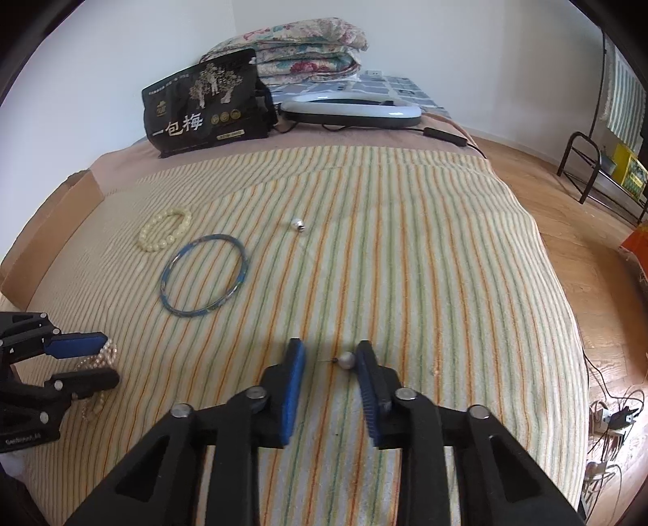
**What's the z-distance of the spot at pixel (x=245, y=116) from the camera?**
294 mm

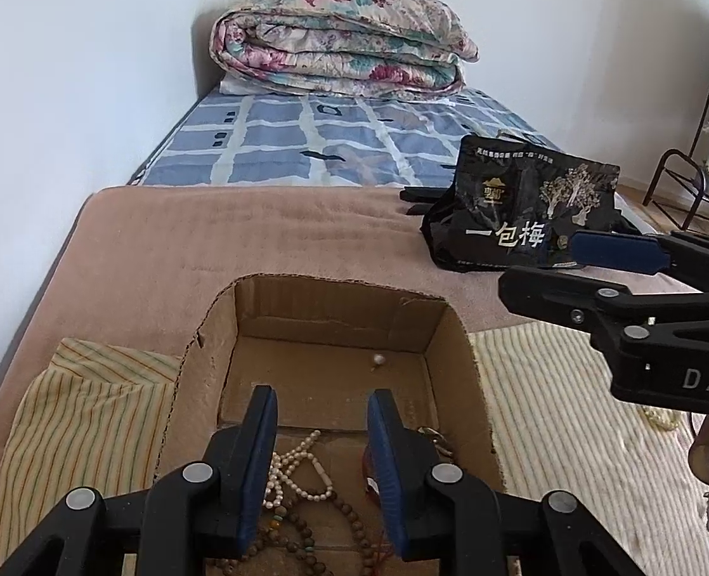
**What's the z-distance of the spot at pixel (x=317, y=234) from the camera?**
437 mm

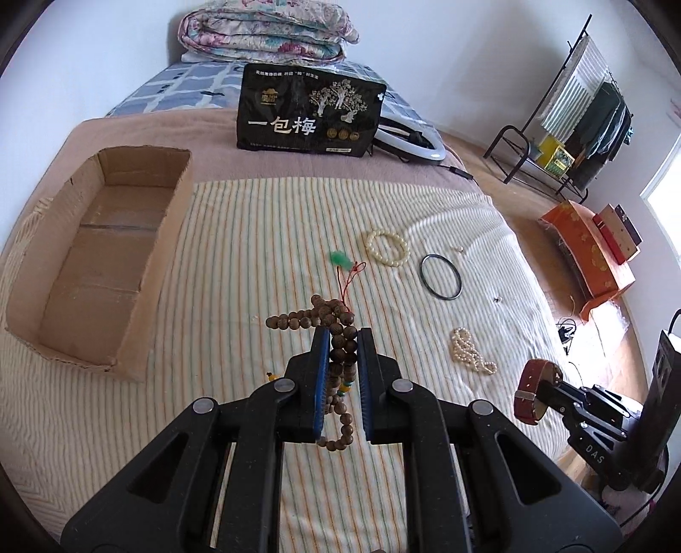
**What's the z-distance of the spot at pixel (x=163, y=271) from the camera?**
212 mm

